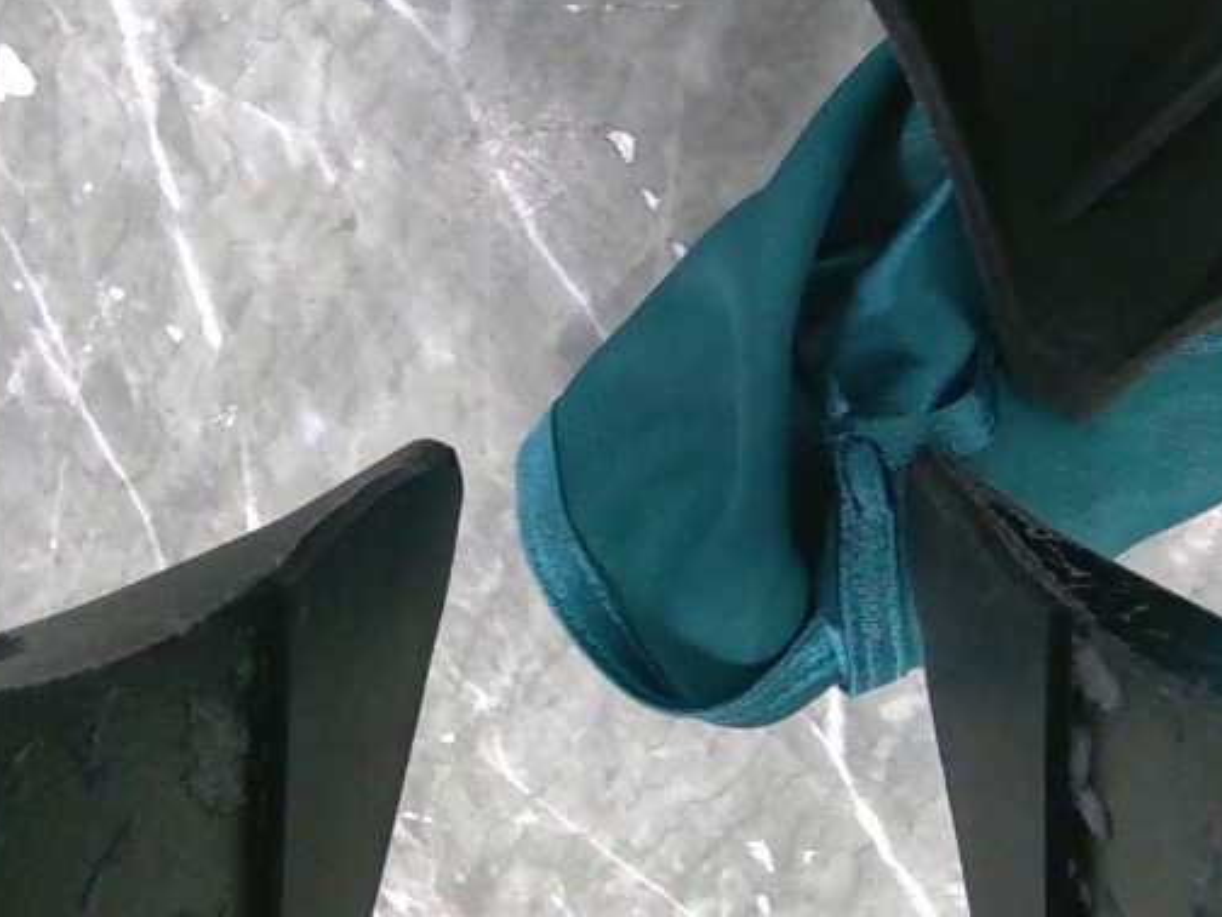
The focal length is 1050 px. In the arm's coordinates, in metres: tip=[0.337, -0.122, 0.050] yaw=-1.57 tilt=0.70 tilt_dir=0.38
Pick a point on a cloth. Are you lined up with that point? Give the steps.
Cloth: pixel (726, 442)
Going straight down, the gripper lands at: (694, 446)
Gap right in the picture ≈ 0.005 m
Gap up in the picture ≈ 0.001 m
Picture right, in the arm's axes = (cos(yaw), sin(yaw)) = (cos(-1.57), sin(-1.57)) = (0.001, -1.000)
Picture up, in the arm's axes = (-sin(yaw), cos(yaw)) = (1.000, 0.001)
Move = gap right × picture right + gap up × picture up = 0.005 × (0.001, -1.000) + 0.001 × (1.000, 0.001) = (0.001, -0.005) m
New position = tip + move = (0.337, -0.122) + (0.001, -0.005) = (0.338, -0.127) m
Length of the move = √(0.001² + (-0.005)²) = 0.005 m
Lined up (within 0.02 m)? 0.005 < 0.02, so yes
